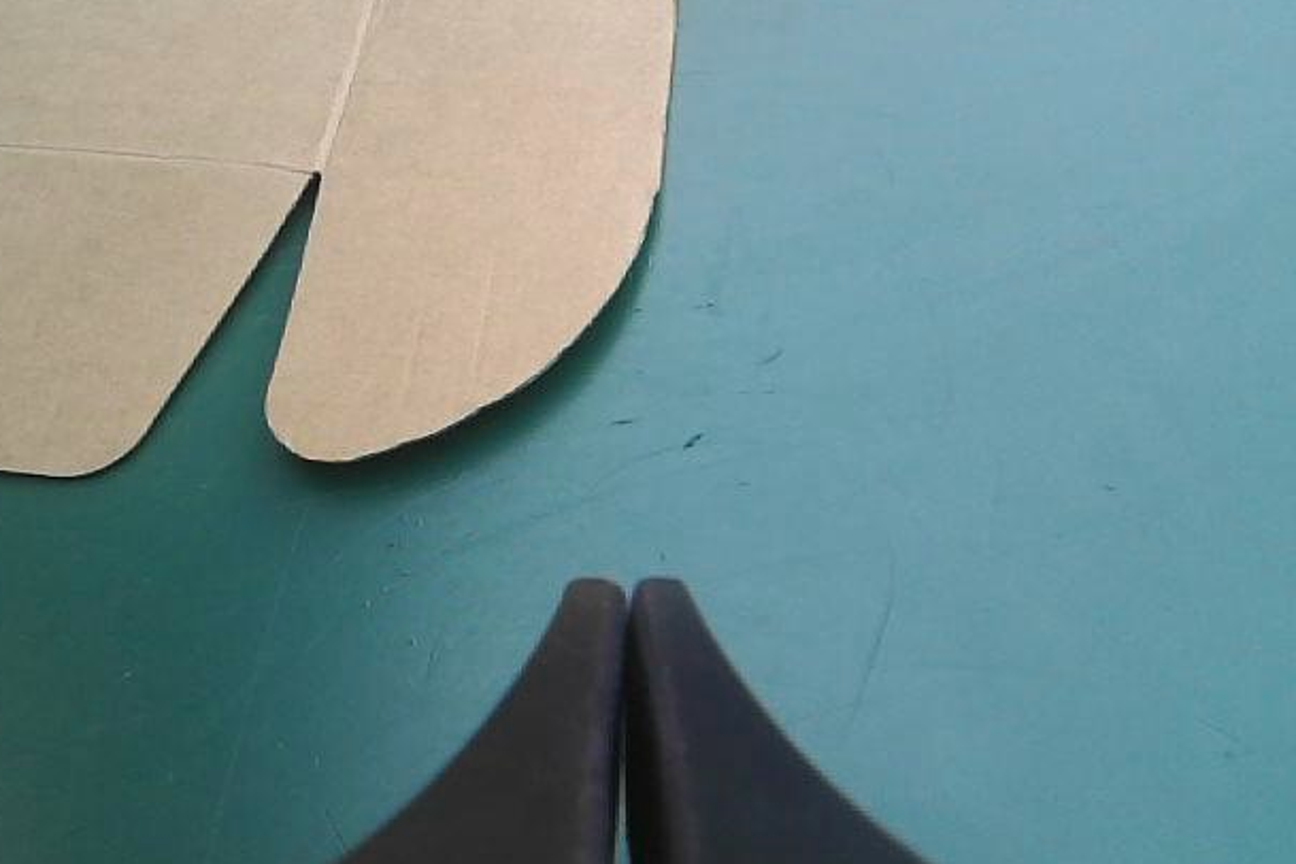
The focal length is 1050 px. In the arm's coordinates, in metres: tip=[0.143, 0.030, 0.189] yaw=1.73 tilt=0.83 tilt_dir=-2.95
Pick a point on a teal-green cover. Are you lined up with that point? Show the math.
Teal-green cover: at (956, 343)
Spot straight below the gripper: (631, 767)
Offset right in the picture ~ 0.080 m
Offset up in the picture ~ 0.102 m
Picture right, in the arm's axes = (cos(yaw), sin(yaw)) = (cos(1.73), sin(1.73)) = (-0.159, 0.987)
Picture up, in the arm's axes = (-sin(yaw), cos(yaw)) = (-0.987, -0.159)
Move = offset right * picture right + offset up * picture up = 0.080 * (-0.159, 0.987) + 0.102 * (-0.987, -0.159) = (-0.113, 0.063) m
New position = tip + move = (0.143, 0.030) + (-0.113, 0.063) = (0.030, 0.093) m
Distance to move = sqrt((-0.113)**2 + 0.063**2) = 0.129 m
Lined up (within 0.02 m)? 0.129 >= 0.02, so no
